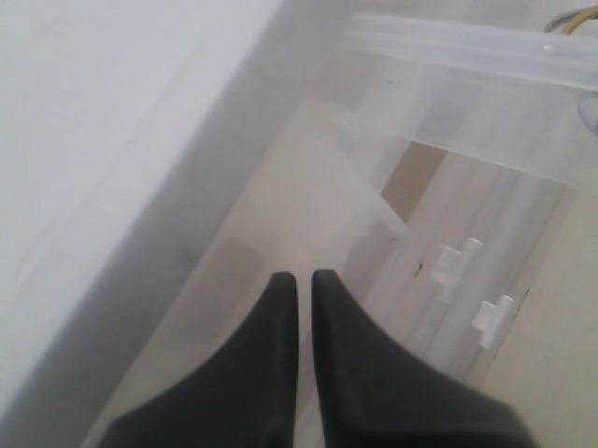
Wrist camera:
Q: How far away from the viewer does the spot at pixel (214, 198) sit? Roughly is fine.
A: 4 inches
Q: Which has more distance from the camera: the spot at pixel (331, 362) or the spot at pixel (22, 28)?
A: the spot at pixel (22, 28)
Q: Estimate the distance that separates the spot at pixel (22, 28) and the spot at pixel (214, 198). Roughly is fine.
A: 7 inches
